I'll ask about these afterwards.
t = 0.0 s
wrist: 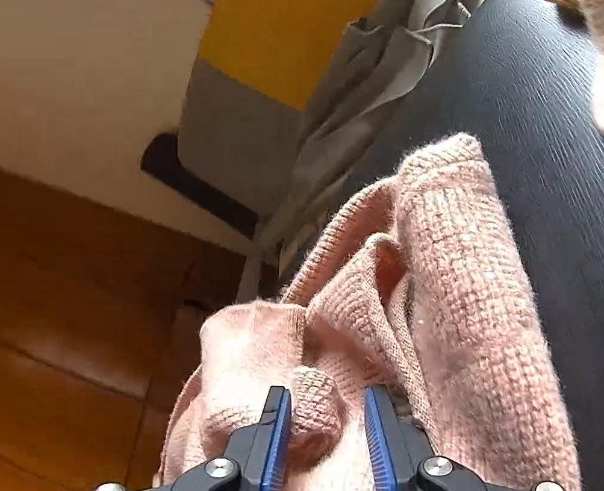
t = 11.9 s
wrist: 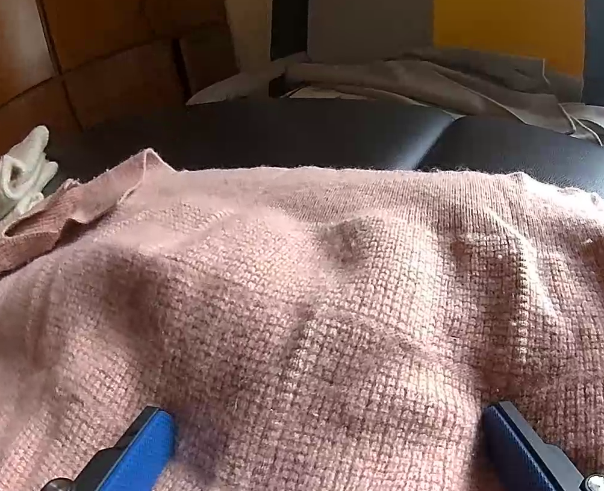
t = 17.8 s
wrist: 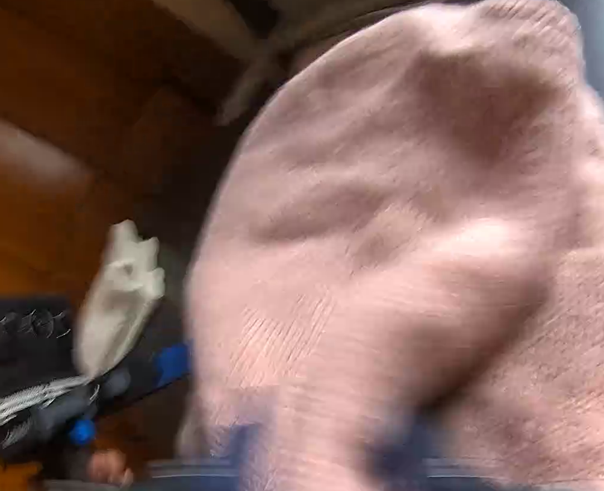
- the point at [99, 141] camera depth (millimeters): 1062
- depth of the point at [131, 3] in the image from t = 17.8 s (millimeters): 1126
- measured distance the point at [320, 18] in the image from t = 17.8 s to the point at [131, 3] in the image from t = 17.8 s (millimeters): 894
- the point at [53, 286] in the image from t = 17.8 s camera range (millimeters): 943
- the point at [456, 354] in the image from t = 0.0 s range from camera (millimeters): 89
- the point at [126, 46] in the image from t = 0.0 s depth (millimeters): 998
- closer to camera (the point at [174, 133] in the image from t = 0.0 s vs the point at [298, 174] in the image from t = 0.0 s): point at [298, 174] in the image from t = 0.0 s
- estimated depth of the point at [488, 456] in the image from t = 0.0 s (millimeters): 75
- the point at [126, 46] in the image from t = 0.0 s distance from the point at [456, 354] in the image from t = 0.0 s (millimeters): 1310
